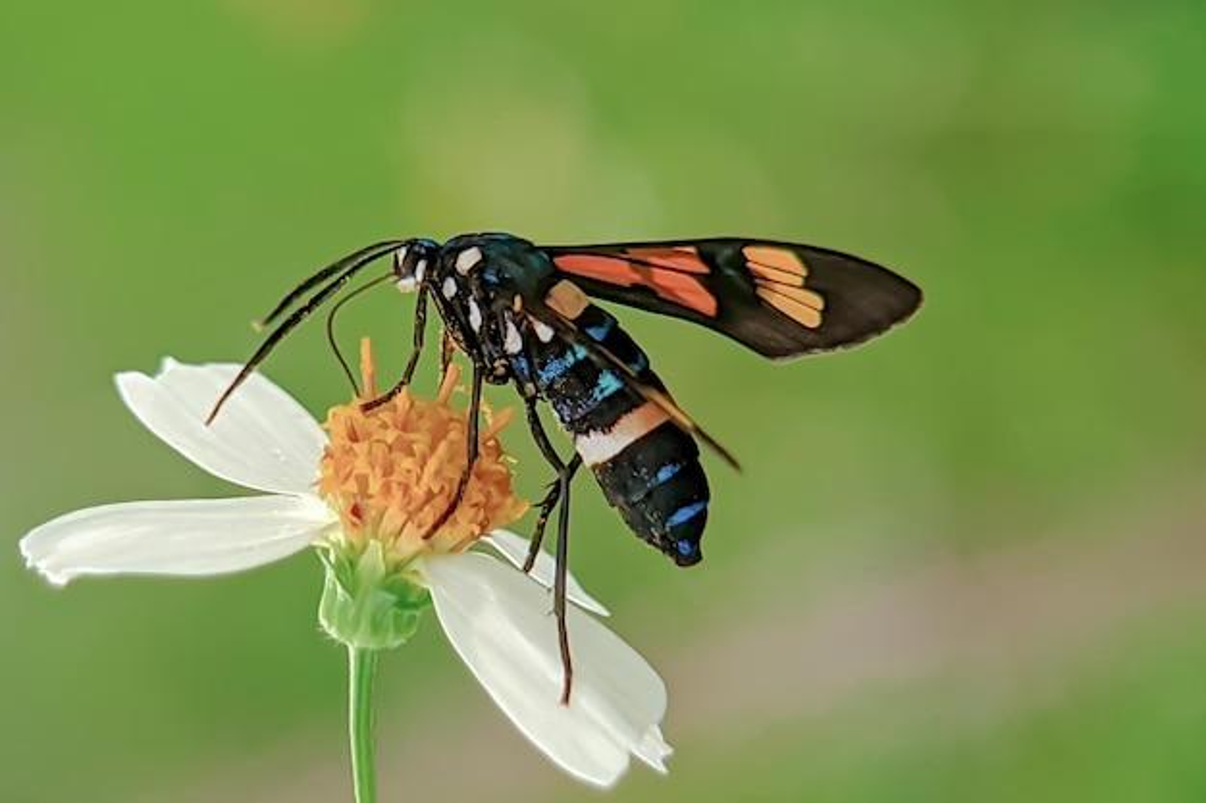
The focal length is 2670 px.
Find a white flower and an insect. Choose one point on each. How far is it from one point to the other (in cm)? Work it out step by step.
White flower: pixel (299, 522), depth ≈ 12.1 cm
Insect: pixel (598, 355), depth ≈ 11.6 cm
Gap across the image ≈ 1.5 cm
Depth gap = 12.1 − 11.6 = 0.5 cm
Distance = √(gap across the image² + depth gap²) = √(1.5² + 0.5²) = 1.6 cm
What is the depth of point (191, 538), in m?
0.115
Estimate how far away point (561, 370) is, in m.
0.120
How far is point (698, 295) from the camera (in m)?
0.122
